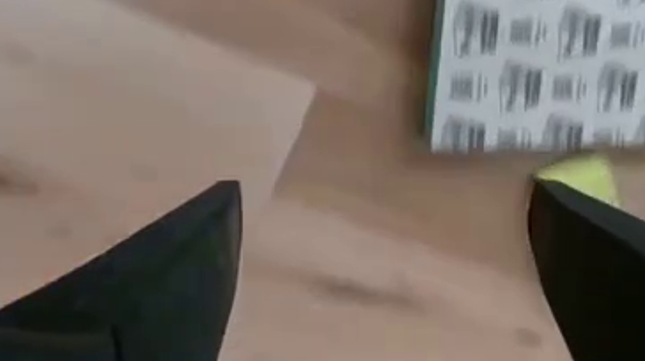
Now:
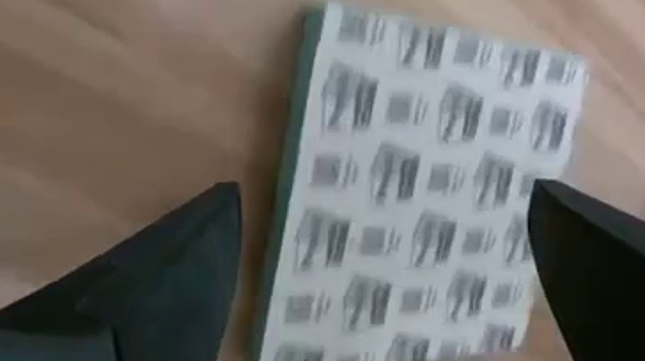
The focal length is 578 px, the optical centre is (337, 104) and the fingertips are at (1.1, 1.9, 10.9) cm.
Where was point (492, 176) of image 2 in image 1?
out of view
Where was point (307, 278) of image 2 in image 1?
[466, 62]
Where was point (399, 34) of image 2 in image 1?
out of view
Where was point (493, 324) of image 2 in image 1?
out of view
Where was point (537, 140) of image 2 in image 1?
out of view
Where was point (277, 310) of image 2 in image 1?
[443, 88]
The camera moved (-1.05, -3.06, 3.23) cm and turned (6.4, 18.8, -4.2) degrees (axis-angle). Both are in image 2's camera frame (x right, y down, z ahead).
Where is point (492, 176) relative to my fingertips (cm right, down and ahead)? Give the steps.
Match in image 1: out of view, so can't triangulate
Depth ≈ 14.2 cm
Right of the camera = (x − centre x) × depth ÷ focal length = (492 − 337) × 14.2 ÷ 578 = 3.8 cm
Down from the camera = (y − centre y) × depth ÷ focal length = (176 − 104) × 14.2 ÷ 578 = 1.8 cm
Offset = (right, down, depth) − fingertips = (3.8, 1.8, 14.2) − (1.1, 1.9, 10.9) = (2.7, -0.1, 3.3) cm
Would closing now pinch that exact spot? no
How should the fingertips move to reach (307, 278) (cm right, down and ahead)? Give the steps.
Match in image 1: (466, 62)
Lens distortion: small
With the camera's turn undone = (466, 62) rotated by (-6.4, -18.8, 4.2) degrees = (274, 130)
Shift in y = 130 − 278 = -148 px
Pixels from centre = 130 − 104 = 26 px
Depth = (focal length × move down − pixels from centre × move ahead) ÷ shift = (578 × (-3.06) − 26 × 3.23) ÷ (-148) = (-1768.68 − 83.98) ÷ (-148) = -1852.66 ÷ (-148) = 12.5 cm
Right of the camera = (x − centre x) × depth ÷ focal length = (307 − 337) × 12.5 ÷ 578 = -0.6 cm
Down from the camera = (y − centre y) × depth ÷ focal length = (278 − 104) × 12.5 ÷ 578 = 3.8 cm
Offset = (right, down, depth) − fingertips = (-0.6, 3.8, 12.5) − (1.1, 1.9, 10.9) = (-1.7, 1.9, 1.6) cm
Would closing now pinch that exact spot? no
